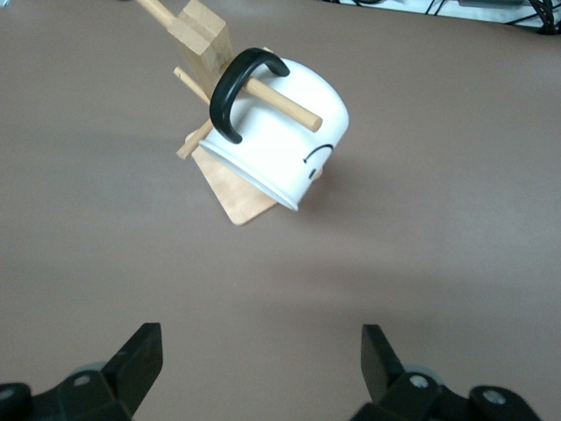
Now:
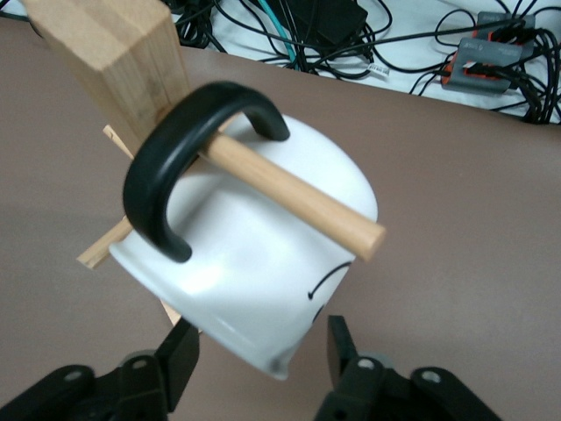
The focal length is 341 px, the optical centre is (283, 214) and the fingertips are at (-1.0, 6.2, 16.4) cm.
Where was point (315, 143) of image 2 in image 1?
[304, 74]
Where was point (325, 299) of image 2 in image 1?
[316, 166]
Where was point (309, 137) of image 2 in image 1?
[301, 71]
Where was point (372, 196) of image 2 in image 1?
[343, 105]
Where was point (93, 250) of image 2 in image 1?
[185, 147]
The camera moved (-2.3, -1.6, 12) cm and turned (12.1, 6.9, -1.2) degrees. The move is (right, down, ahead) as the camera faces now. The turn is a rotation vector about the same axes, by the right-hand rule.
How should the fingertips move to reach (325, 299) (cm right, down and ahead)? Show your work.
In image 1: (316, 166)
Lens distortion: small
Without the rotation = (316, 166) rotated by (-12.1, -6.9, 1.2) degrees = (275, 239)
Shift in y = 239 − 299 = -60 px
Pixels from centre = 239 − 214 = 25 px
Depth = (focal length × move down − pixels from centre × move ahead) ÷ shift = (341 × (-1.6) − 25 × 12) ÷ (-60) = (-545.6 − 300) ÷ (-60) = -845.6 ÷ (-60) = 14.1 cm
Right of the camera = (x − centre x) × depth ÷ focal length = (325 − 283) × 14.1 ÷ 341 = 1.7 cm
Down from the camera = (y − centre y) × depth ÷ focal length = (299 − 214) × 14.1 ÷ 341 = 3.5 cm
From the fingertips = (right, down, depth) − fingertips = (1.7, 3.5, 14.1) − (-1.0, 6.2, 16.4) = (2.7, -2.7, -2.3) cm
If I closed now, would that point be between the fingertips? no
